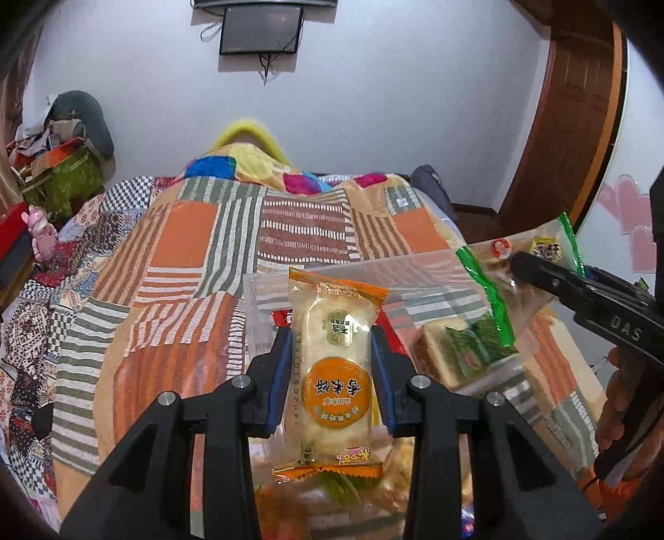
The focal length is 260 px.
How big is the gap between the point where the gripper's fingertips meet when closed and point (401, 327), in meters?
0.17

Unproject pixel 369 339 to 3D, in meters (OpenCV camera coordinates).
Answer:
(0.016, 0.031, 0.110)

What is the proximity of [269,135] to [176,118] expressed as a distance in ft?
1.81

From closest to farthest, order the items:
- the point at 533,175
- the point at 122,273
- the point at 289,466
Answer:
the point at 289,466 → the point at 122,273 → the point at 533,175

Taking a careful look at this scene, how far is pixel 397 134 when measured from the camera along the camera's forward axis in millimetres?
1395

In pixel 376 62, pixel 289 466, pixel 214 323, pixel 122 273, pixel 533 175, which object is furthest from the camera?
pixel 533 175

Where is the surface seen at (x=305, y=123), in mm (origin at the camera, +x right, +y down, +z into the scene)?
(-155, -807, 1250)

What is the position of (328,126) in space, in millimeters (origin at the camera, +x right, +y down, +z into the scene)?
(-29, -805, 1291)

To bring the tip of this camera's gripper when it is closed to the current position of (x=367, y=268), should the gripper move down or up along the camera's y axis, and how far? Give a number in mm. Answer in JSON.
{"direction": "up", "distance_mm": 35}

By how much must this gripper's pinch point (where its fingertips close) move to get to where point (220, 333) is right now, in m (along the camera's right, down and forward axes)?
(-0.122, 0.036, 0.122)

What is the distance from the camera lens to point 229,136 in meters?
1.18

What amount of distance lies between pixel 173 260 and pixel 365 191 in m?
0.49

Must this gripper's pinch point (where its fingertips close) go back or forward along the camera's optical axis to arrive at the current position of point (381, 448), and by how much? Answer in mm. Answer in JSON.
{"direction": "forward", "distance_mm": 43}

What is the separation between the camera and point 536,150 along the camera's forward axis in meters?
1.37

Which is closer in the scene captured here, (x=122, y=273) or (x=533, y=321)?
(x=533, y=321)

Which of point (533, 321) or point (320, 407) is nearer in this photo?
point (320, 407)

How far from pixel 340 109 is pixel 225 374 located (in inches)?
56.08

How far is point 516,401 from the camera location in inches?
7.96

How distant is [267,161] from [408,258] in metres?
0.59

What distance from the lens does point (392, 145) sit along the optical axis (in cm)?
144.1

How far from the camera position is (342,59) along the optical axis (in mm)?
1024

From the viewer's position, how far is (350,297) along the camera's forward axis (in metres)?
0.12

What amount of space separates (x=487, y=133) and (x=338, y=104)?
3.800 feet

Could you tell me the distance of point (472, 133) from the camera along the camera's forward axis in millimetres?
1453

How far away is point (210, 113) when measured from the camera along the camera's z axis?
106.6 centimetres

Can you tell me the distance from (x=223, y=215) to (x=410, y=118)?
136.9 cm

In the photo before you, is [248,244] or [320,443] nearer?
[320,443]
